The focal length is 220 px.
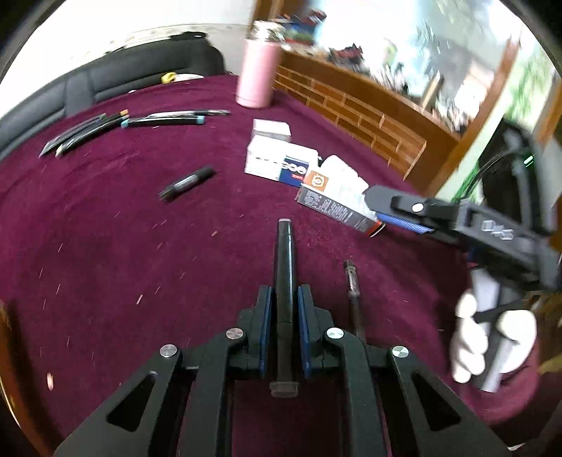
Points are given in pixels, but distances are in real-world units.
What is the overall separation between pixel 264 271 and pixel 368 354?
117mm

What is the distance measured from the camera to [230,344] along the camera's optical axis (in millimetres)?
73

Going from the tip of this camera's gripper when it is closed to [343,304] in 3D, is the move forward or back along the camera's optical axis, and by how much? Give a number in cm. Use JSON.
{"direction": "forward", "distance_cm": 4.2}

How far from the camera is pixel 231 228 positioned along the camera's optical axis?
0.633ft

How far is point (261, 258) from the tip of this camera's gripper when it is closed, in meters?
0.056

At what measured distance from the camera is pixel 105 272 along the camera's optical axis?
0.448ft

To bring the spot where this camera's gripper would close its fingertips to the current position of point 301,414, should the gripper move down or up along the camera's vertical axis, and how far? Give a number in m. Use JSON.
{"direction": "down", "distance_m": 0.089}

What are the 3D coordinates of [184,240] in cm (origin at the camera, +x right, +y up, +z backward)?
(-8.5, -0.3, -17.4)

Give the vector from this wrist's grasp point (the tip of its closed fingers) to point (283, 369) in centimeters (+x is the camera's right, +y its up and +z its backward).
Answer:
(0.1, -3.4, 3.3)

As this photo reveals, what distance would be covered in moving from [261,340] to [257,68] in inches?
16.24

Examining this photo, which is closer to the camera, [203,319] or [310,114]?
[203,319]

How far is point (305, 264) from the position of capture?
18.8 cm

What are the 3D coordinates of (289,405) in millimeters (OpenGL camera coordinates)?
(5, -116, -116)

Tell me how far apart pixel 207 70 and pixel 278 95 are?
1054mm

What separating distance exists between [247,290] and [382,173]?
0.941ft

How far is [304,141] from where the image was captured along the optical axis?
319mm

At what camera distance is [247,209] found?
0.692 feet

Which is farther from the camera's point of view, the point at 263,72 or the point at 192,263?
the point at 263,72

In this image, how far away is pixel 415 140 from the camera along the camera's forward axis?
0.682 meters

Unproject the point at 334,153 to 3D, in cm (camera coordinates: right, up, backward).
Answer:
(8.4, 13.5, -31.9)

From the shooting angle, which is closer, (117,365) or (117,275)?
(117,365)

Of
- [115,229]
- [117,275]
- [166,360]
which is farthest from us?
[115,229]

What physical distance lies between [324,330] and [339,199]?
0.504ft

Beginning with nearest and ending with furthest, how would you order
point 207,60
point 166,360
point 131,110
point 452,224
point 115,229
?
point 166,360 < point 452,224 < point 115,229 < point 131,110 < point 207,60

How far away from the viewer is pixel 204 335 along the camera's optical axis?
13.4 centimetres

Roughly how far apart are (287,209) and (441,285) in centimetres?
21.1

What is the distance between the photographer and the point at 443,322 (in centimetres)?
17.7
